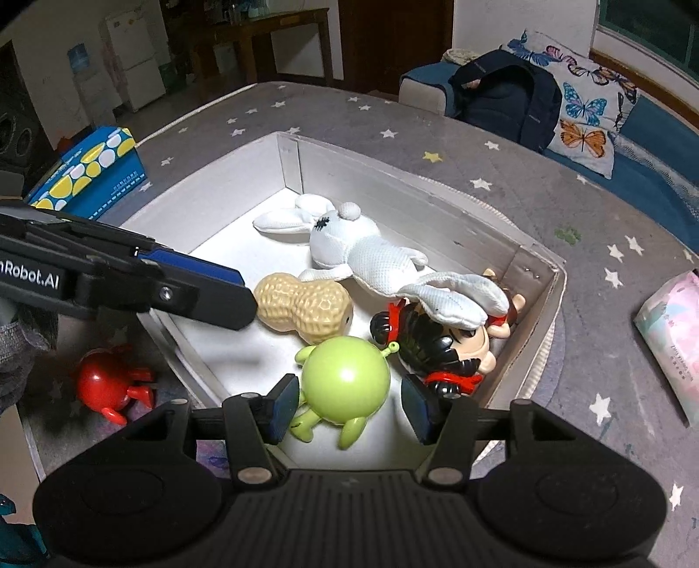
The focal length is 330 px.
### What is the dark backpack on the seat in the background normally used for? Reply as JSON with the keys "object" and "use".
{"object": "backpack", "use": "carrying belongings on the back"}

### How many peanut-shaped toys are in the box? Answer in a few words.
Just one.

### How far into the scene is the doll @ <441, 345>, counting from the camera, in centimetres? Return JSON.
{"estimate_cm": 16.0}

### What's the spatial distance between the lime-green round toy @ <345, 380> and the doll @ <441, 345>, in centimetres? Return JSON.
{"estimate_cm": 5.4}

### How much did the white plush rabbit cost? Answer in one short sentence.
I can't tell its price from the photo.

